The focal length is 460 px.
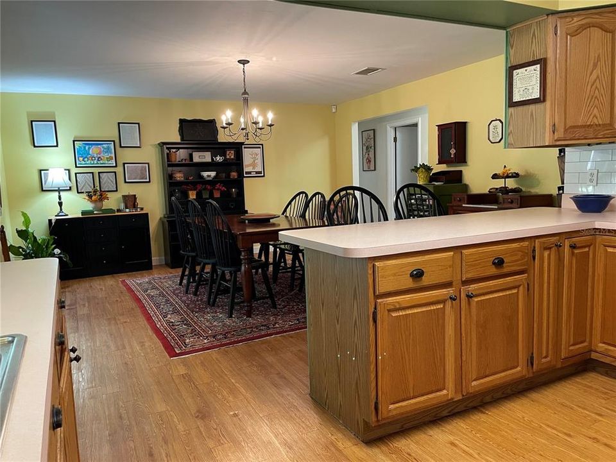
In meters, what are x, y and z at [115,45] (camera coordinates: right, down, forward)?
(-1.60, -1.53, 3.78)

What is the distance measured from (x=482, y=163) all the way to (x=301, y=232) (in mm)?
3346

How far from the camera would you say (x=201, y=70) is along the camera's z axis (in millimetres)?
4680

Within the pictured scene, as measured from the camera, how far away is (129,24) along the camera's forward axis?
3297mm

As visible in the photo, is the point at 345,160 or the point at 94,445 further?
the point at 345,160

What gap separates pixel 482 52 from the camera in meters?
4.48

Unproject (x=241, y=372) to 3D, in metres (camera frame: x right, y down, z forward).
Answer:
(-0.40, 0.85, 2.73)

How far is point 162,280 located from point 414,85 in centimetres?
390

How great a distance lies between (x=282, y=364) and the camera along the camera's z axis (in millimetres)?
2826

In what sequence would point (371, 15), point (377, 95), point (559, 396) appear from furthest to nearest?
point (377, 95) → point (371, 15) → point (559, 396)

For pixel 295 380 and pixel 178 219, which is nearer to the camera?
pixel 295 380

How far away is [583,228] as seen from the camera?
243 cm

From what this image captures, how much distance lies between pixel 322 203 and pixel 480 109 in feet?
6.42

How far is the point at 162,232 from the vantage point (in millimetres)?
6414

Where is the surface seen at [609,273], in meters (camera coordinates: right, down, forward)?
(1.61, 0.23, 2.44)

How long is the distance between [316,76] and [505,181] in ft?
7.74

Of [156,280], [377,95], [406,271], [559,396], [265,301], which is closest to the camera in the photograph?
[406,271]

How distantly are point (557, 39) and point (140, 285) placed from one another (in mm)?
4470

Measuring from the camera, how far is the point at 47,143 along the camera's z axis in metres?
5.70

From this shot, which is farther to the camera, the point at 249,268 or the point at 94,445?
the point at 249,268

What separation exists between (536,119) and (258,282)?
3.12m

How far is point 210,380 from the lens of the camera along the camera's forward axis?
2.64 m

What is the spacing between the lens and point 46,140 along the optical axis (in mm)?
5695
